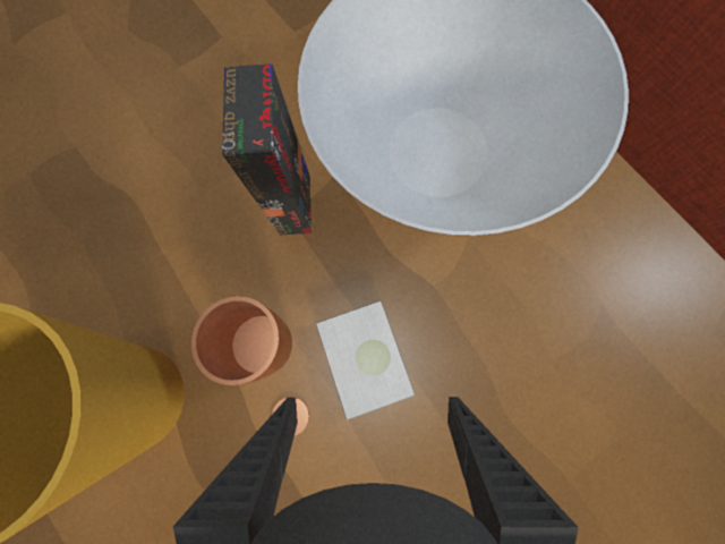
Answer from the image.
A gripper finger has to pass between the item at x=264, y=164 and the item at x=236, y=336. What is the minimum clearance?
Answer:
5.2 cm.
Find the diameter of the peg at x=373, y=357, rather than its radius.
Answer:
2.1 cm.
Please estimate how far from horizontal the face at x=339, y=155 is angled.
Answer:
58 degrees.
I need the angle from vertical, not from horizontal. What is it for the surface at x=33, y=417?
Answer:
7 degrees.
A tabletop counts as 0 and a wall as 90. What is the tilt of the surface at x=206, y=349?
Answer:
89 degrees.
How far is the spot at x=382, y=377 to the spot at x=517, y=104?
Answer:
19.8 cm.
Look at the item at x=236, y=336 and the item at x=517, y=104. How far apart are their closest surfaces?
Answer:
7.6 cm.
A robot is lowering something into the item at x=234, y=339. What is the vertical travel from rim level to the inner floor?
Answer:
5.0 cm.
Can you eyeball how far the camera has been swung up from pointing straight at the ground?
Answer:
13 degrees.
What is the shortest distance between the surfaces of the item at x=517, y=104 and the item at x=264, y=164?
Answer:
0.6 cm.
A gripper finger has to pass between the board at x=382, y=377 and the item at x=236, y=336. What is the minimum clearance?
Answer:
1.7 cm.
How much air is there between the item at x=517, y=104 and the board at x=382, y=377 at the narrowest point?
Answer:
5.7 cm.
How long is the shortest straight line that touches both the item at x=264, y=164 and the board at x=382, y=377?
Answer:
6.2 cm.
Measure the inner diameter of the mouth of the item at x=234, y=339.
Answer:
4.2 cm.
